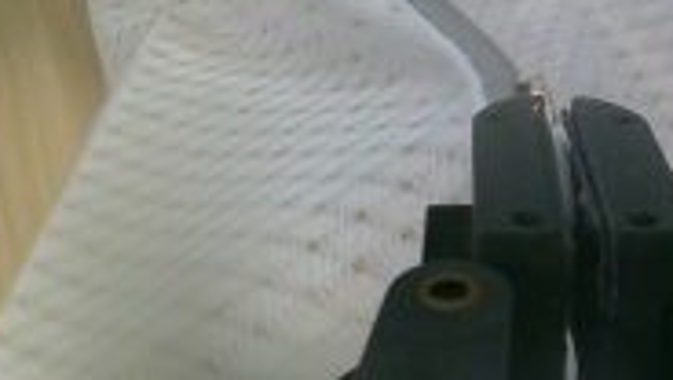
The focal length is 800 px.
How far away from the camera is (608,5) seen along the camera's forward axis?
0.642 feet

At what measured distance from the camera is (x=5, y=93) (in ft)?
1.043

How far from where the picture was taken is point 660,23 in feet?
0.609

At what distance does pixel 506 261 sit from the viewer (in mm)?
75

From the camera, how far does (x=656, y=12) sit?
188 mm

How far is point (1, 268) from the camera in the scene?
0.854 feet

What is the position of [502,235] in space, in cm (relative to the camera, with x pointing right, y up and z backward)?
(1.6, -0.4, -7.5)

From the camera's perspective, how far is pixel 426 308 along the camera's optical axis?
68 millimetres

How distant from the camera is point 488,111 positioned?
0.333 ft

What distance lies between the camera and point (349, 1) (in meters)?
0.170

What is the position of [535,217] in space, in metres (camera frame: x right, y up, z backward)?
(0.020, -0.003, -0.077)
